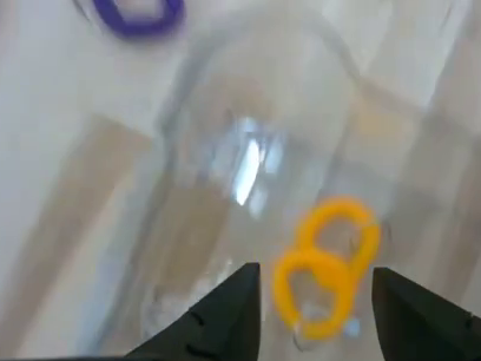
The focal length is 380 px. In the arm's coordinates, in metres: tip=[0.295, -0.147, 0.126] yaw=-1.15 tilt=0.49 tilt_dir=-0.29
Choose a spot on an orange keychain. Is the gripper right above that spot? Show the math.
Orange keychain: pixel (337, 271)
Spot straight below the gripper: (237, 251)
Gap right in the picture: about 0.064 m
Gap up in the picture: about -0.014 m
Picture right, in the arm's axes = (cos(yaw), sin(yaw)) = (cos(-1.15), sin(-1.15)) = (0.408, -0.913)
Picture up, in the arm's axes = (-sin(yaw), cos(yaw)) = (0.913, 0.408)
Move = gap right * picture right + gap up * picture up = 0.064 * (0.408, -0.913) + (-0.014) * (0.913, 0.408) = (0.013, -0.064) m
Goal = tip + move = (0.295, -0.147) + (0.013, -0.064) = (0.308, -0.211) m
Length of the move = sqrt(0.013^2 + (-0.064)^2) = 0.065 m
Lined up (within 0.02 m)? 0.065 >= 0.02, so no
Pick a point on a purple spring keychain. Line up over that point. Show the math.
Purple spring keychain: pixel (136, 28)
Spot straight below the gripper: (237, 251)
Gap right in the picture: about -0.055 m
Gap up in the picture: about 0.121 m
Picture right, in the arm's axes = (cos(yaw), sin(yaw)) = (cos(-1.15), sin(-1.15)) = (0.408, -0.913)
Picture up, in the arm's axes = (-sin(yaw), cos(yaw)) = (0.913, 0.408)
Move = gap right * picture right + gap up * picture up = -0.055 * (0.408, -0.913) + 0.121 * (0.913, 0.408) = (0.088, 0.100) m
Goal = tip + move = (0.295, -0.147) + (0.088, 0.100) = (0.383, -0.047) m
Length of the move = sqrt(0.088^2 + 0.100^2) = 0.133 m
Lined up already (within 0.02 m)? 0.133 >= 0.02, so no
